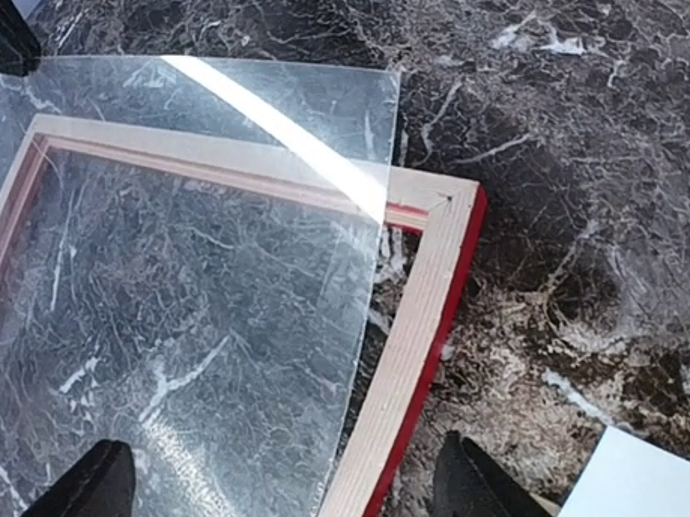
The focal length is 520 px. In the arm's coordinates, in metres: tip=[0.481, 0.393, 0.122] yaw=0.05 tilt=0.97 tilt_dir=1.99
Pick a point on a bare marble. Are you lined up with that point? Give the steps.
Bare marble: at (588, 71)
Going straight down, the gripper lands at: (401, 448)
Offset right in the picture: about 0.096 m
Offset up in the picture: about 0.139 m
Picture right, in the arm's axes = (cos(yaw), sin(yaw)) = (cos(0.05), sin(0.05)) = (0.999, 0.050)
Picture up, in the arm's axes = (-sin(yaw), cos(yaw)) = (-0.050, 0.999)
Move = offset right * picture right + offset up * picture up = 0.096 * (0.999, 0.050) + 0.139 * (-0.050, 0.999) = (0.089, 0.144) m
Target = tip + move = (0.481, 0.393) + (0.089, 0.144) = (0.570, 0.537) m
Distance to move = sqrt(0.089^2 + 0.144^2) = 0.169 m
Lined up (within 0.02 m)? 0.169 >= 0.02, so no
